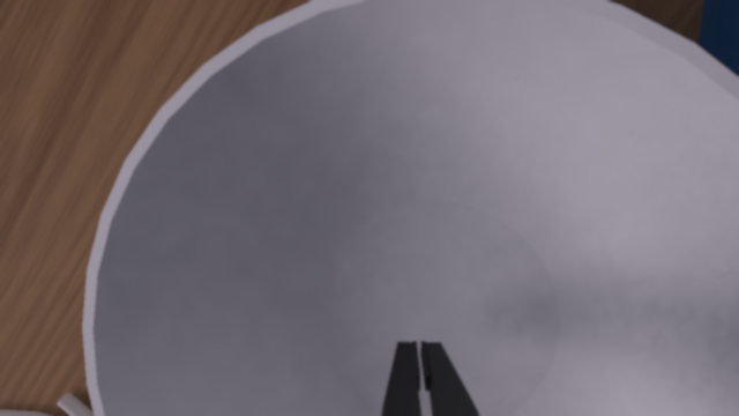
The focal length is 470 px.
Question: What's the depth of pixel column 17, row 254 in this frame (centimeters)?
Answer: 17.3 centimeters

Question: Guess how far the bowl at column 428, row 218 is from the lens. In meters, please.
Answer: 0.140 meters

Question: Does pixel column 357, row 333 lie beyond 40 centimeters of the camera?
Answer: Nope

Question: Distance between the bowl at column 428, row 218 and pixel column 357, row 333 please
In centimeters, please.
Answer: 4.3 centimeters

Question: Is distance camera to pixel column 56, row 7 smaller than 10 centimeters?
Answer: Nope

